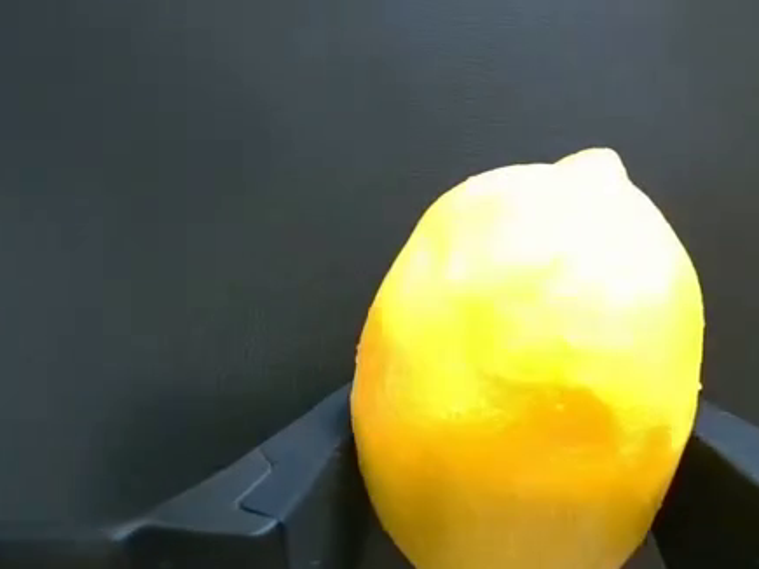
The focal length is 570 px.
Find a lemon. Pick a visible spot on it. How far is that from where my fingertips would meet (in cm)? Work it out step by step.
Where the fingertips would meet: pixel (520, 412), depth: about 10.9 cm
Lemon: pixel (529, 377), depth: about 6.9 cm
Ahead = object depth - fingertip depth = 6.9 - 10.9 = -4.0 cm
Right of the fingertips: about -0.3 cm
Down from the fingertips: about -1.1 cm
Distance = sqrt(ahead^2 + right^2 + down^2) = sqrt((-4.0)^2 + (-0.3)^2 + (-1.1)^2) = 4.2 cm
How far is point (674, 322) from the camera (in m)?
0.074
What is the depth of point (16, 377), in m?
0.114
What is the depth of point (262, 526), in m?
0.057
